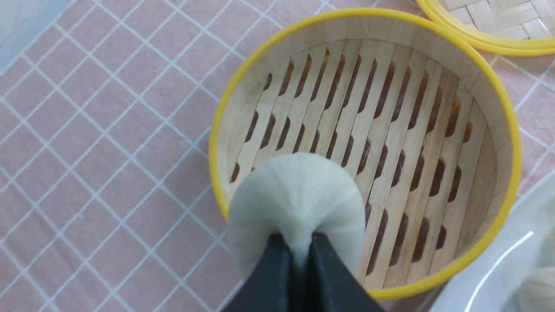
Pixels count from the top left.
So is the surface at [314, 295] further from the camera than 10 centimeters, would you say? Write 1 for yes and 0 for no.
0
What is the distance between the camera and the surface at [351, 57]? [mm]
344 millimeters.
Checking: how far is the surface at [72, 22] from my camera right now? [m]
0.427 meters.
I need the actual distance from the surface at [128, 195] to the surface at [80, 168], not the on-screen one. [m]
0.059 meters.
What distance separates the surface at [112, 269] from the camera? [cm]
35.4 centimeters.
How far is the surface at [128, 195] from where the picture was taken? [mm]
369 millimeters.
